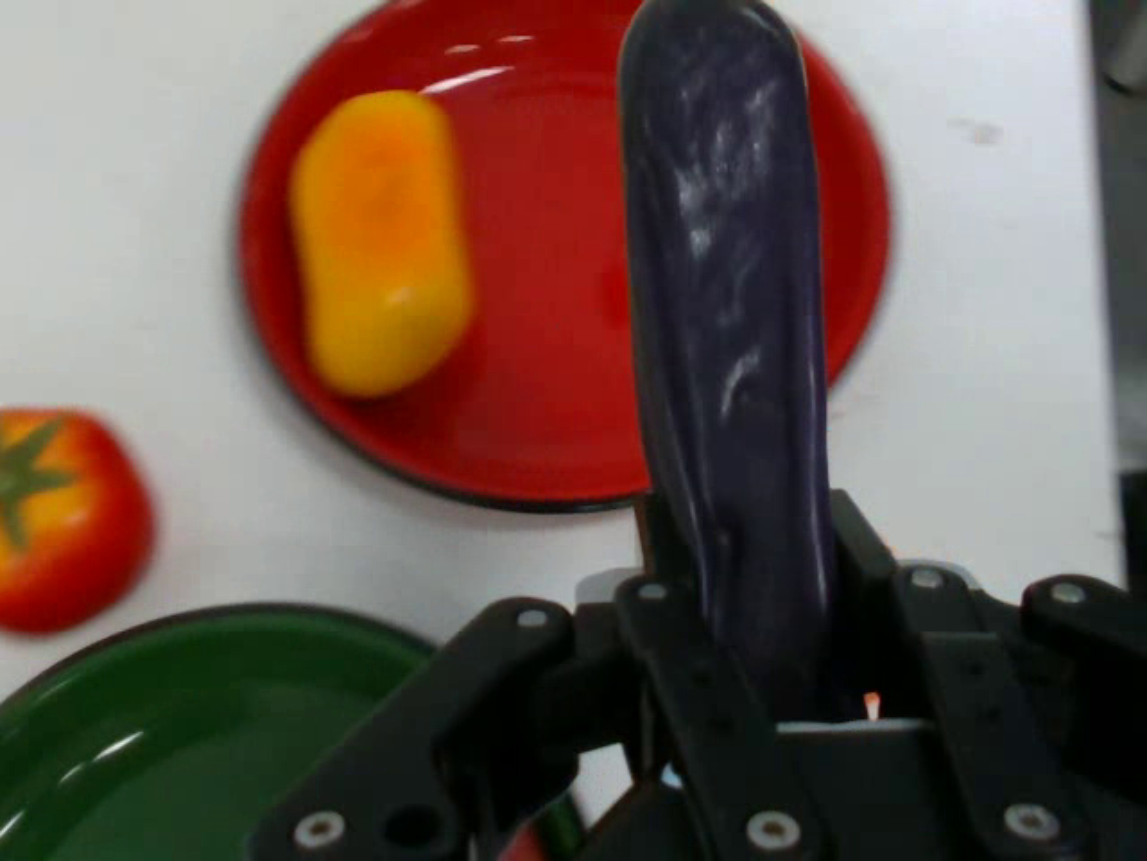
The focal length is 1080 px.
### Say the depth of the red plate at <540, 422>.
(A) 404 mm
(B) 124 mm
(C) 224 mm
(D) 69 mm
A

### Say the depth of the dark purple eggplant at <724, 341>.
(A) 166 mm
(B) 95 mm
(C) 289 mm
A

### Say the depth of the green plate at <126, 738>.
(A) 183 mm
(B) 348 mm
B

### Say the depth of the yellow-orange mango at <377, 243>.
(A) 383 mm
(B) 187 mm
A

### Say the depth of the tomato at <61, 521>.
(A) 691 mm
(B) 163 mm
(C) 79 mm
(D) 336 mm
D

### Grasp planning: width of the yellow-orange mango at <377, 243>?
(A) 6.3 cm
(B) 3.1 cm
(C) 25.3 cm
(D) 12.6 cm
A

